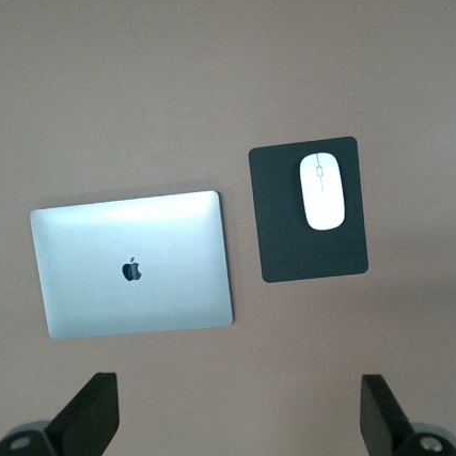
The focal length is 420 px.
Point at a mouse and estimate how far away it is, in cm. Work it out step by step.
Position in the image: (323, 190)
Endpoints: (317, 153), (327, 230)
Size in pixels = √((327 - 317)² + (230 - 153)²) = 78 px
Real size ≈ 11.5 cm
Distance = focal length × real size / size in pixels = 420 × 11.5 / 78 = 61.9 cm
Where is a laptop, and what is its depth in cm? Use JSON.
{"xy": [131, 262], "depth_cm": 64.9}
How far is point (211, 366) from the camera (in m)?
0.67
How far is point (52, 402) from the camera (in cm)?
69.2
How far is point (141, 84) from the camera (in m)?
0.63
